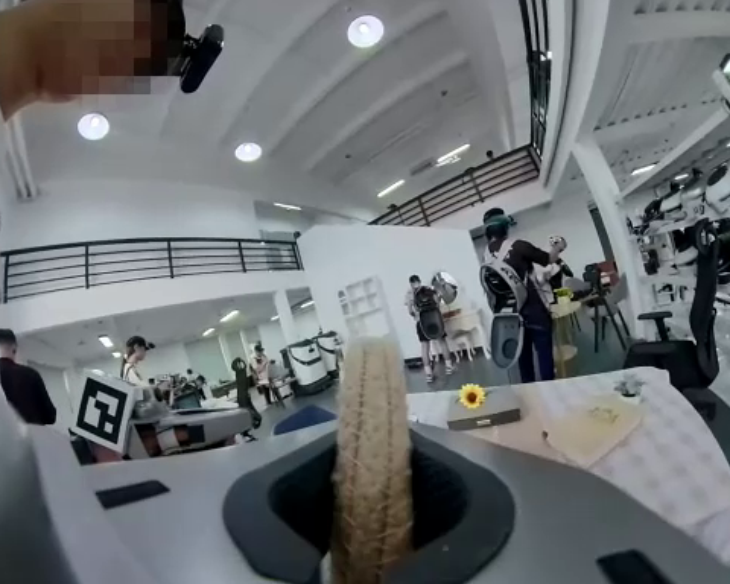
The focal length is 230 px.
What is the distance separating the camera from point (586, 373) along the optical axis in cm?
160.9

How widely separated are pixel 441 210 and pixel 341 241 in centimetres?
250.7

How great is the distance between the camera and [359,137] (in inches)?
233.26

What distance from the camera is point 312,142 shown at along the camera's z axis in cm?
565.9

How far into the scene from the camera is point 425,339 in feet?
10.643

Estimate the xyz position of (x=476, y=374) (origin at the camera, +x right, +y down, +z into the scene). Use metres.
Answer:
(1.472, 1.087, 2.725)

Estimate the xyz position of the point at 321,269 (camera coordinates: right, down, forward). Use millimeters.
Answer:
(-982, -502, 5189)

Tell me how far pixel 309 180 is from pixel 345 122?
2.108 metres

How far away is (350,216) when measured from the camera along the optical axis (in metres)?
7.899

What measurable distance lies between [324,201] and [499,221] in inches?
251.62

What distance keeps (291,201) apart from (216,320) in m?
3.793

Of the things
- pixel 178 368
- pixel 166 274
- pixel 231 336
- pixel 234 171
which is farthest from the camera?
pixel 231 336

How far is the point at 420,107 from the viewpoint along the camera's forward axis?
5216mm

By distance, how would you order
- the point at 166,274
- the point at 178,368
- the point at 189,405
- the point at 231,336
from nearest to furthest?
the point at 189,405 < the point at 166,274 < the point at 178,368 < the point at 231,336

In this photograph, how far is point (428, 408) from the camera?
35.09 inches

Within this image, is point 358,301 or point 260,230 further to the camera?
point 260,230

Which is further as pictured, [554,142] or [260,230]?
[260,230]

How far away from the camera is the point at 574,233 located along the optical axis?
4136 mm

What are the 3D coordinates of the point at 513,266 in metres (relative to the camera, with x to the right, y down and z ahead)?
(1.076, -0.196, 1.494)

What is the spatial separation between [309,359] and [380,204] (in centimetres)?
663.3

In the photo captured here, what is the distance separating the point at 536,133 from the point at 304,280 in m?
5.939

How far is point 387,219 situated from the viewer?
20.318 ft

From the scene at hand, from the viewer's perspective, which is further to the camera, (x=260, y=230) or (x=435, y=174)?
(x=435, y=174)
